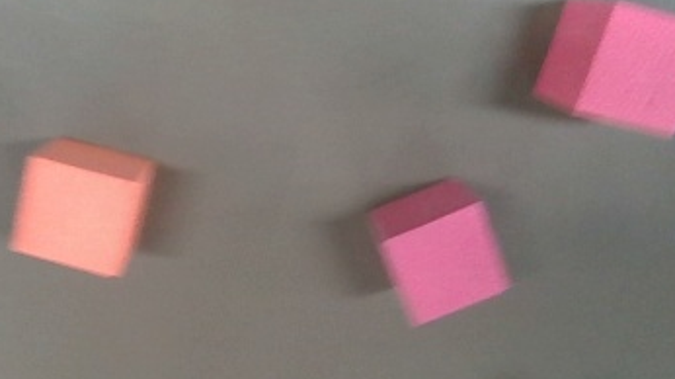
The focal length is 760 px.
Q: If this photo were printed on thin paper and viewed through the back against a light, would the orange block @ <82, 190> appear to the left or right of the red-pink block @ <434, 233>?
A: Right
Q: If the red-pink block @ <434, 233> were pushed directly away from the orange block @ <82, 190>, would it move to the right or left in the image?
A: Right
